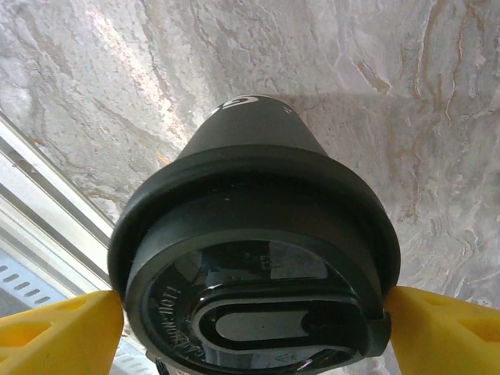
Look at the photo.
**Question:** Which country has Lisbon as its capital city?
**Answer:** Lisbon is the capital city of Portugal.

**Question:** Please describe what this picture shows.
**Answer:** The picture shows a close view of a black cup with a glossy black lid between two yellow gripper fingers, in front of a grey, marble-patterned surface.

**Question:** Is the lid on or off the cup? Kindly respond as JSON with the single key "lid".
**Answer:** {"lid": "on"}

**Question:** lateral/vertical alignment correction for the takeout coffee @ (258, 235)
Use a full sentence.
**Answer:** The horizontal and vertical correction to target the takeout coffee @ (258, 235) is 0.0 in to the right and 1.3 in up.

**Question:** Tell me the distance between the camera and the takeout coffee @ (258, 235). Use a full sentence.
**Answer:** The range from the camera to the takeout coffee @ (258, 235) is 2.6 in.

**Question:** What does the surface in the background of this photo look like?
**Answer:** The surface is greyish with brown, marble-like veining.

